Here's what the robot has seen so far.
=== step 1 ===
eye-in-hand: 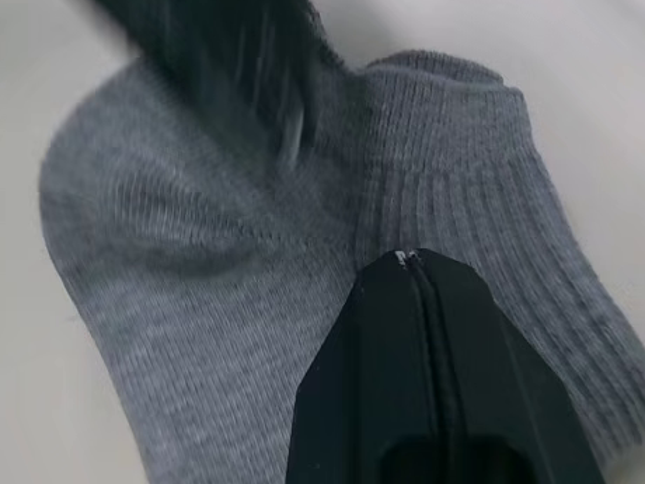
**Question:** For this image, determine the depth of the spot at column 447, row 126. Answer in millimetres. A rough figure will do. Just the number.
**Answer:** 119

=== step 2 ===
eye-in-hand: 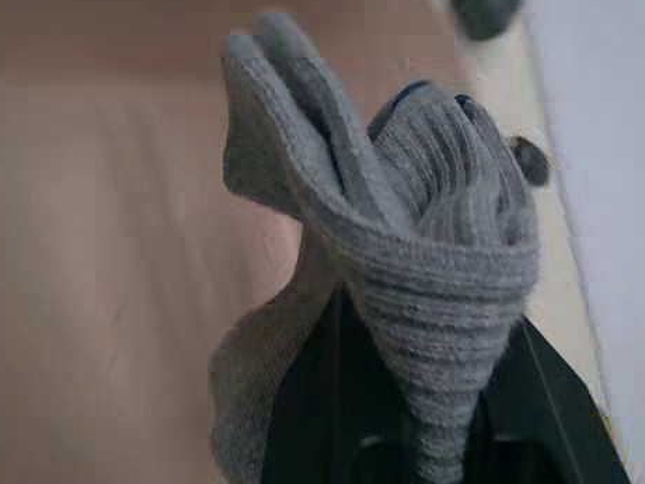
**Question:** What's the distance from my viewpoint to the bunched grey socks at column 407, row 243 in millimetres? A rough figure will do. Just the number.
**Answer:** 57

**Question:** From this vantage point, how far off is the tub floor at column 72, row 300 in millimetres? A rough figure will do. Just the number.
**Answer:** 179

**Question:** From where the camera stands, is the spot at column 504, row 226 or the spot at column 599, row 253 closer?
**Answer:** spot at column 504, row 226

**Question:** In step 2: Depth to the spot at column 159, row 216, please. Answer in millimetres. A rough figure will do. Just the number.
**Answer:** 205

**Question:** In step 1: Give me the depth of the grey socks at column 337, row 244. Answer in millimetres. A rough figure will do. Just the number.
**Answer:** 110

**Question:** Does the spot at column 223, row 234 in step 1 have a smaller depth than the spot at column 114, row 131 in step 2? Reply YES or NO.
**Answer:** YES

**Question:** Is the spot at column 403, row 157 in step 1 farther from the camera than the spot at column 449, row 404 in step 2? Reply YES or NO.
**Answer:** YES

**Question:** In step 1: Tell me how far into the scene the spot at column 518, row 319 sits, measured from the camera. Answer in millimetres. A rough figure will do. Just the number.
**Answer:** 98

